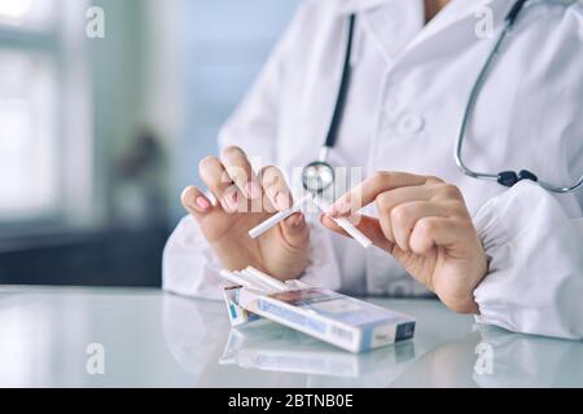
how long is the cigarette pack actually, not in the image
I need it in cm. No need to be exact.
Answer: 9 centimetres.
